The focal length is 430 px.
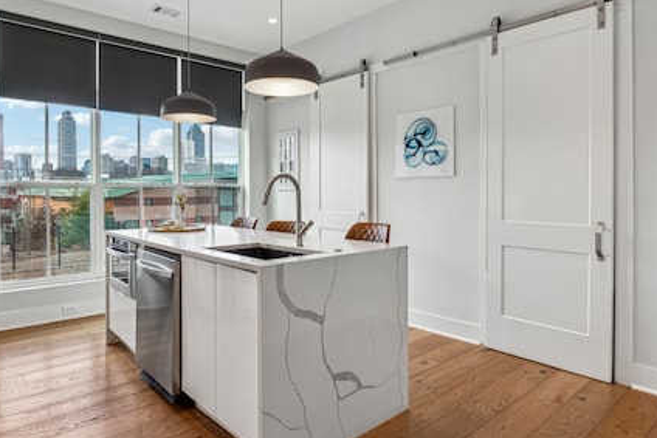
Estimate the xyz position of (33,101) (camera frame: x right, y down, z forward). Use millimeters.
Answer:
(-2815, -1122, 3823)

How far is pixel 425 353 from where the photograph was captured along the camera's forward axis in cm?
345

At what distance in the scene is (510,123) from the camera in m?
3.37

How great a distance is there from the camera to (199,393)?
2.28 metres

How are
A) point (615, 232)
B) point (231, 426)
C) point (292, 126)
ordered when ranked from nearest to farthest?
point (231, 426), point (615, 232), point (292, 126)

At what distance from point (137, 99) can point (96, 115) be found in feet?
1.52

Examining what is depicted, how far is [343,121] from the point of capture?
4.63 meters

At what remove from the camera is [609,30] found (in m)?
2.89

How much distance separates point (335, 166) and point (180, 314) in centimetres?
278

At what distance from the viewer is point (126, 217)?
179 inches

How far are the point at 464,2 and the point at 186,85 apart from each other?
10.1 ft

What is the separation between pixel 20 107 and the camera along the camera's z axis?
3.78 m

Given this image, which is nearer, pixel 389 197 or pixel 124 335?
pixel 124 335

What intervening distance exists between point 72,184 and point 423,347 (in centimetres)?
365

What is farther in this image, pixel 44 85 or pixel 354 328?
pixel 44 85

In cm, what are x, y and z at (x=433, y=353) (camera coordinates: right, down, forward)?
(79, 103, 345)

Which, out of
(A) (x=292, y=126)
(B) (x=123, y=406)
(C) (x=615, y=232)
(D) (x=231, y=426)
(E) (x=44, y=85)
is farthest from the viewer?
(A) (x=292, y=126)

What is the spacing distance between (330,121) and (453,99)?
1.46 meters

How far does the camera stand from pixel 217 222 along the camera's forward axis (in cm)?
551

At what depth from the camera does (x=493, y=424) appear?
2.42 m

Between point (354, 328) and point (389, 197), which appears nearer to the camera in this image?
point (354, 328)

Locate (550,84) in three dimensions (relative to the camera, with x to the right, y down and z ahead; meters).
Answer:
(1.55, -0.96, 3.16)

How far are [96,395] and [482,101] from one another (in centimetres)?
345
